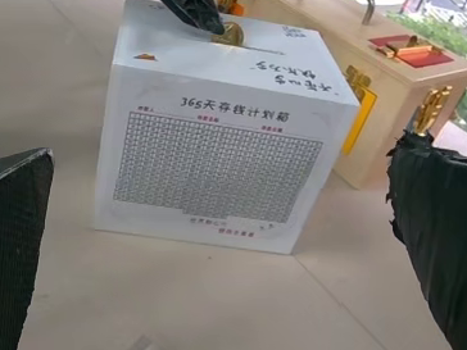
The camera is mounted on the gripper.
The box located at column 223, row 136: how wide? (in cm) 16.3 centimetres
